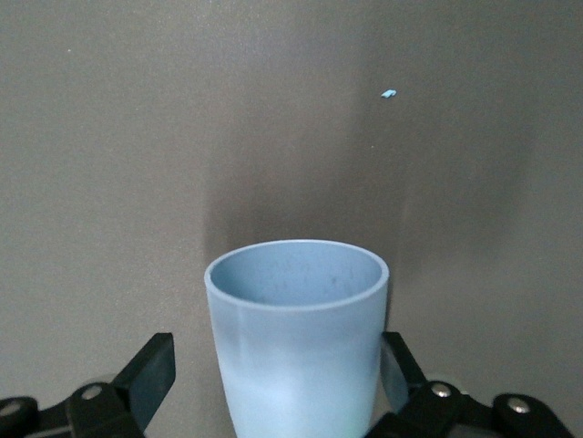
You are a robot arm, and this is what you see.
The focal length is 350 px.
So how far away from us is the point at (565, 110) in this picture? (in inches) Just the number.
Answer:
7.3
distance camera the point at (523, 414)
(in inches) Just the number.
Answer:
3.6
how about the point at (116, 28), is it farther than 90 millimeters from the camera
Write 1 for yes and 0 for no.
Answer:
1
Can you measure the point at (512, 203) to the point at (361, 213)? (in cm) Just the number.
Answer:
8.3
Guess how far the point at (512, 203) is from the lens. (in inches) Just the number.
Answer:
7.5
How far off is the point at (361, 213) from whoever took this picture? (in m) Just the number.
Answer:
0.191
